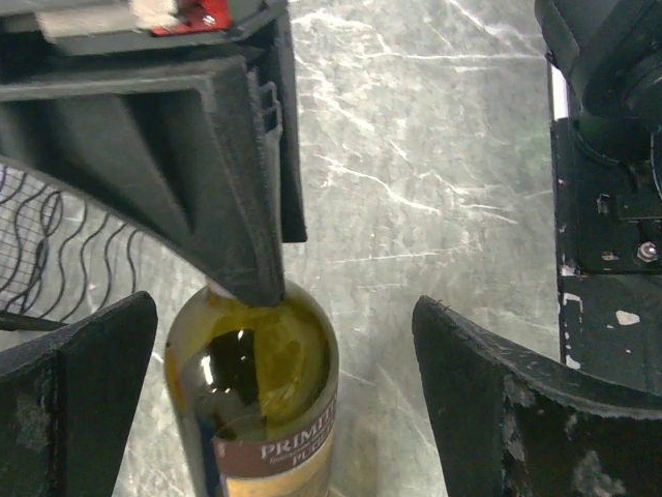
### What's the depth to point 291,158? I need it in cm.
It's roughly 15.6cm from the lens.

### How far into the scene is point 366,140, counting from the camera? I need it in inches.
Depth: 15.7in.

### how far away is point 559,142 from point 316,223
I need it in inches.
Best guess: 7.6in.

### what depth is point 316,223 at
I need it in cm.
39.0cm from the camera.

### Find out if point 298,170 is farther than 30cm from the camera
no

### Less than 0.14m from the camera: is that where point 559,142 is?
no

